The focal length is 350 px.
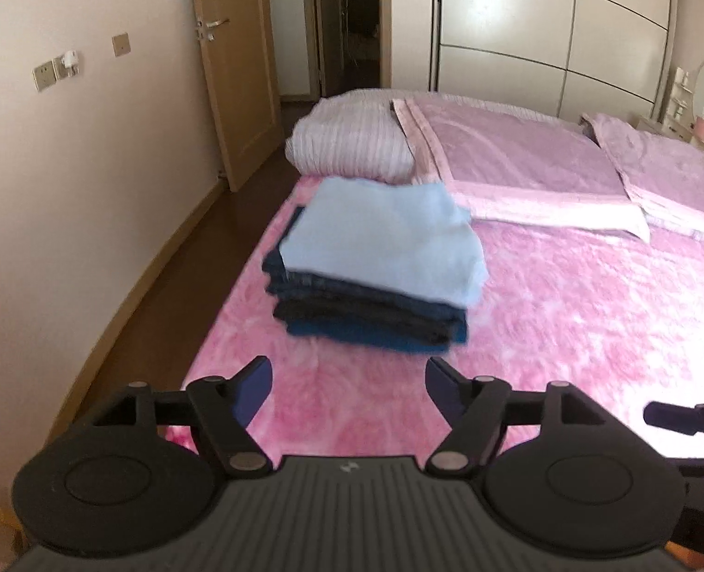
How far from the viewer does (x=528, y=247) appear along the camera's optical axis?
0.763 metres

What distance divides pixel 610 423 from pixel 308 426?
0.440 metres

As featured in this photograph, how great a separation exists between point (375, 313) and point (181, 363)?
971 millimetres

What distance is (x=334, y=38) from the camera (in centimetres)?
316.2

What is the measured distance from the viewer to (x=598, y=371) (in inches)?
20.10

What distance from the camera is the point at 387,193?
1.850 feet

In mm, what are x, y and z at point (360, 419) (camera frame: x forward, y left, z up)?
(463, -12, -191)

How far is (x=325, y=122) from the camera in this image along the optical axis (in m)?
0.905

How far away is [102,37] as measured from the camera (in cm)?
77.4

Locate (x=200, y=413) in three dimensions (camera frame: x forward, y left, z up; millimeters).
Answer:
(76, 38, -32)

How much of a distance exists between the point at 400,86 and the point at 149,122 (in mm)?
1619

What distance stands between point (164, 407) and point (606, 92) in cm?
283.6

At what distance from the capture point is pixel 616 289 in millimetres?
661

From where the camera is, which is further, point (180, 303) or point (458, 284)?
point (180, 303)

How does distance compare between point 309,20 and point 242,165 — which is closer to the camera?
point 242,165

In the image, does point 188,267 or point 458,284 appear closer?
point 458,284

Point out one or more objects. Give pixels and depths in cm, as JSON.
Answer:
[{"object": "white wardrobe", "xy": [541, 39], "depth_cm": 155.1}, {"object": "wooden door", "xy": [236, 76], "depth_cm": 165.5}, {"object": "pink floral bedspread", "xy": [564, 317], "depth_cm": 61.1}, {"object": "folded striped quilt", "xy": [351, 139], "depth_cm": 85.1}, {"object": "light blue folded garment", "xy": [384, 236], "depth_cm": 47.6}]

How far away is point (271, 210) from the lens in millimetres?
1796
